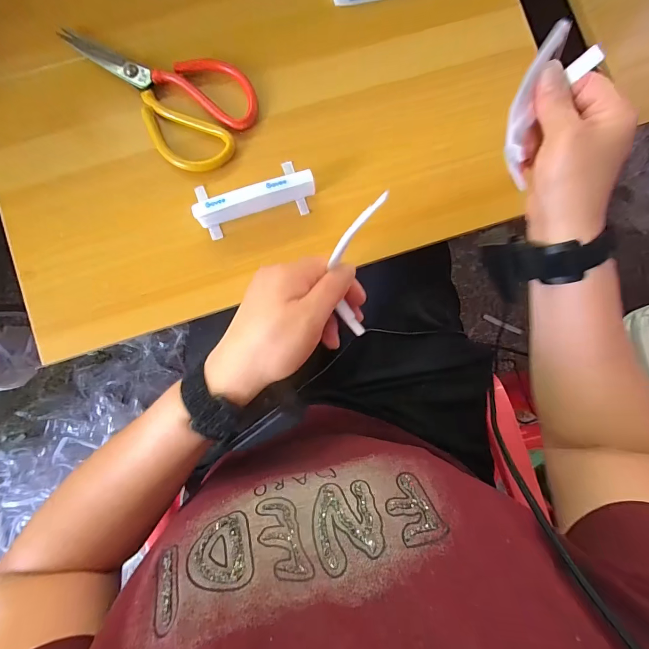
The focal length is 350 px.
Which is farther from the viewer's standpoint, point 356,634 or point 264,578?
point 264,578

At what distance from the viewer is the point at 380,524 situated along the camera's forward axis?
0.703 feet

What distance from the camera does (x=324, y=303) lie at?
0.25 meters

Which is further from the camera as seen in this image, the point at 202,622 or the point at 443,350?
the point at 443,350

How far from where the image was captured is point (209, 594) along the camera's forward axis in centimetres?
19.1

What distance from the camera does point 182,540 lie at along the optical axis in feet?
0.75

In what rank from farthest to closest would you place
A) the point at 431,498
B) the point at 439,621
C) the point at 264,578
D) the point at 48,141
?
the point at 48,141 > the point at 431,498 > the point at 264,578 > the point at 439,621

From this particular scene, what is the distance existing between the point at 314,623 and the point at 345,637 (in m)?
0.02

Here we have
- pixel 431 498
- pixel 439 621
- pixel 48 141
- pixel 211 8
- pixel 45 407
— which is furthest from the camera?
pixel 45 407

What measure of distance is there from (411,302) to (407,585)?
0.26 metres

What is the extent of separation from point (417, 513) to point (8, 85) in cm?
55.2

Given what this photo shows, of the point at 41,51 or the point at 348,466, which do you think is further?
the point at 41,51

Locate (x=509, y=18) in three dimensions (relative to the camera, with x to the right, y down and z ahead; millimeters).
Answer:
(200, -331, 375)

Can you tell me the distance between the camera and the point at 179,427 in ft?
0.80

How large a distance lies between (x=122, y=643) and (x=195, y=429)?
0.12 metres

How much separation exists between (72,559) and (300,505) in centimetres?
16.7

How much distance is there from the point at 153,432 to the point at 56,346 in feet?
0.61

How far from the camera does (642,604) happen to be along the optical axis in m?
0.18

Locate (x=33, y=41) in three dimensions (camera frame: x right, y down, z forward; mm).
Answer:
(-306, -298, 364)

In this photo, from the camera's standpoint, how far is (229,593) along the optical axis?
0.19 metres

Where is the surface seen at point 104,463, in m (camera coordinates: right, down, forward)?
(-0.168, 0.106, 0.263)

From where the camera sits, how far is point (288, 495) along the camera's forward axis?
0.24 meters

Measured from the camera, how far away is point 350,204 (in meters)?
0.37
